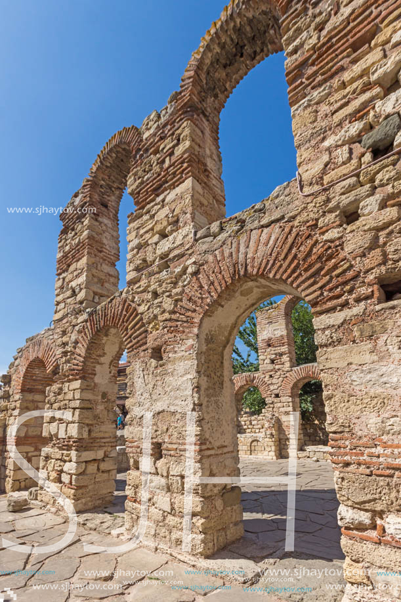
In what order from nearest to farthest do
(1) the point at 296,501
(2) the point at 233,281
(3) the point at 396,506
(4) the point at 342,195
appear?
(3) the point at 396,506 → (4) the point at 342,195 → (2) the point at 233,281 → (1) the point at 296,501

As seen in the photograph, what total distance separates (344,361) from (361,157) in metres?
1.71

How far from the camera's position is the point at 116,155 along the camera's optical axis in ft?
22.3

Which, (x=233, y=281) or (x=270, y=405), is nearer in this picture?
(x=233, y=281)

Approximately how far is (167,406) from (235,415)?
815 millimetres

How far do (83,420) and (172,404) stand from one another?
2.34 metres

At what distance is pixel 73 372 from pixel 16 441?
8.95 feet

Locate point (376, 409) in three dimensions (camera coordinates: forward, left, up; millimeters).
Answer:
(2371, -1223, -753)

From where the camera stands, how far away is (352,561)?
7.57 ft

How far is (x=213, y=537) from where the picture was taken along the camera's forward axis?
10.7ft

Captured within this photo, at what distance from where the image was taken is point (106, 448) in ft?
18.4

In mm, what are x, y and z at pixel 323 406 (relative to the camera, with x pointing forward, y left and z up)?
(12773, -4598, -3934)

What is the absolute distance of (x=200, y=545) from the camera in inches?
125

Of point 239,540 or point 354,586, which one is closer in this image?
point 354,586

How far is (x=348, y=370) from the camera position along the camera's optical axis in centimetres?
255

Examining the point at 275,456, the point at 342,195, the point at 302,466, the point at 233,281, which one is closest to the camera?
the point at 342,195

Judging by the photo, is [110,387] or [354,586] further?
[110,387]

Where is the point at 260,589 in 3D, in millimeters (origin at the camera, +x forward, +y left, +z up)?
(2684, -475, -2268)

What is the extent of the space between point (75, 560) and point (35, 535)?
1.23 m

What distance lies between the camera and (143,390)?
13.7 ft

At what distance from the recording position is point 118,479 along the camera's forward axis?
795 centimetres

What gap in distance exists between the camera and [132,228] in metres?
5.24

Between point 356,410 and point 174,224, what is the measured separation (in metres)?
3.14
